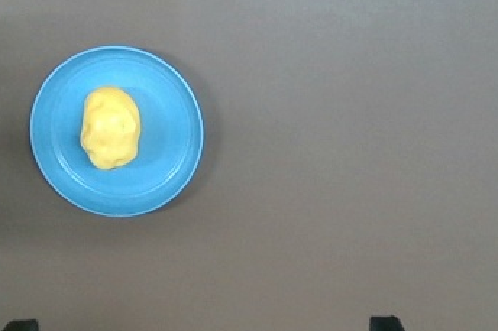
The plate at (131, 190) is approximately 19.8 centimetres in width.
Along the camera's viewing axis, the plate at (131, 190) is 66.4 centimetres out.
